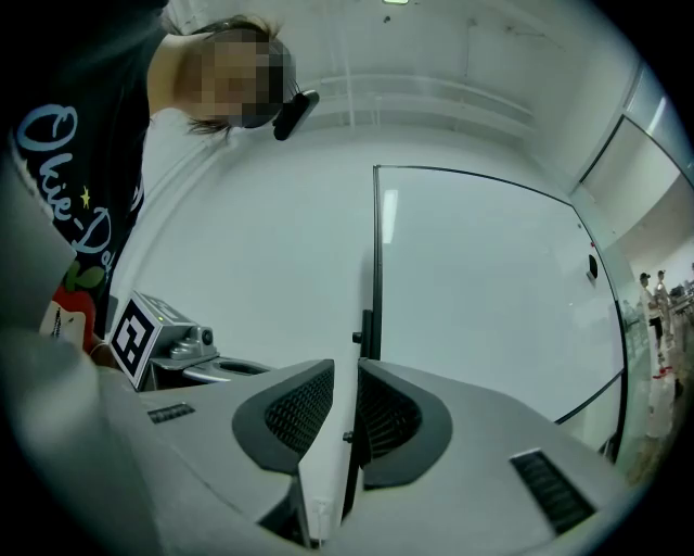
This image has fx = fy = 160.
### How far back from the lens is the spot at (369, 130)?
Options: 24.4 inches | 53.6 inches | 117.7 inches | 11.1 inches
53.6 inches

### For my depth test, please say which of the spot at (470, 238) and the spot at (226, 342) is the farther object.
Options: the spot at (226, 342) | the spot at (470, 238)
the spot at (226, 342)

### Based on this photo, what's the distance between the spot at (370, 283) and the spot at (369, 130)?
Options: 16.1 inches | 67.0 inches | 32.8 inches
67.0 inches

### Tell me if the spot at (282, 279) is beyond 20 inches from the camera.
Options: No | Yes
Yes

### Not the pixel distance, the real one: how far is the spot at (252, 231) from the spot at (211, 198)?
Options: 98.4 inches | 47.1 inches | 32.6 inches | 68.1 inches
32.6 inches

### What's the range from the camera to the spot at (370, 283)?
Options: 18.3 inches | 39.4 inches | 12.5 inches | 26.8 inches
26.8 inches

